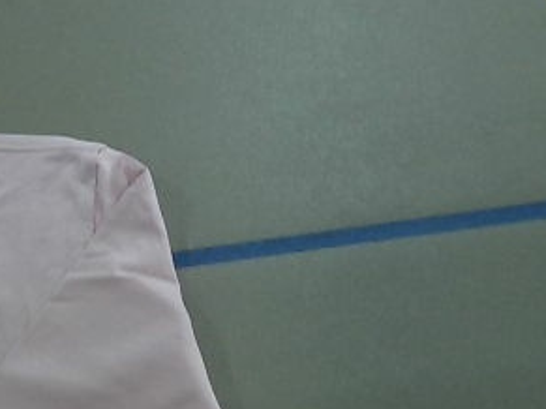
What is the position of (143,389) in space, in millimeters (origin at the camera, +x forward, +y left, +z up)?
(400, 61, -87)

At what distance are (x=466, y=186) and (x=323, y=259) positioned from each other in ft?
0.283

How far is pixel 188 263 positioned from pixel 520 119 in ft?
0.645

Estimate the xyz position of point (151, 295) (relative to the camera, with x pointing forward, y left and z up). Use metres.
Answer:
(0.424, 0.060, -0.045)

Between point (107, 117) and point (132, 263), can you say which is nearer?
point (132, 263)

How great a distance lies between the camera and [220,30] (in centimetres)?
51.2

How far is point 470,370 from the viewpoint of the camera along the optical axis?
1.360 ft

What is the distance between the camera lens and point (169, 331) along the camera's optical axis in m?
0.415

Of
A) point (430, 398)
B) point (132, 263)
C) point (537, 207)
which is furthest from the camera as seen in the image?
point (537, 207)

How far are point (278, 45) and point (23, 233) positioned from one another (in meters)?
0.182

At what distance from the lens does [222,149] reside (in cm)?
47.2

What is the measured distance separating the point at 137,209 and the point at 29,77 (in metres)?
0.112

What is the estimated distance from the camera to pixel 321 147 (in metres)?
0.475

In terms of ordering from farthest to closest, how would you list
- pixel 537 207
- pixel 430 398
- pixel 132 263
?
1. pixel 537 207
2. pixel 132 263
3. pixel 430 398

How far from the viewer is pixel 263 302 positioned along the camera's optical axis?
426 mm

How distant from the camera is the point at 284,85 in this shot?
0.494 meters

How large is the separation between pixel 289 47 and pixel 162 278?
16.1cm

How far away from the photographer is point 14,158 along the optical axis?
0.460 m

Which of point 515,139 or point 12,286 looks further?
point 515,139

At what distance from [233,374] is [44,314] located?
9.9 centimetres

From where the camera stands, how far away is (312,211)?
454 mm

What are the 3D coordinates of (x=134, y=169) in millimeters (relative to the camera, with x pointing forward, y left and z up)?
(457, 73, 19)
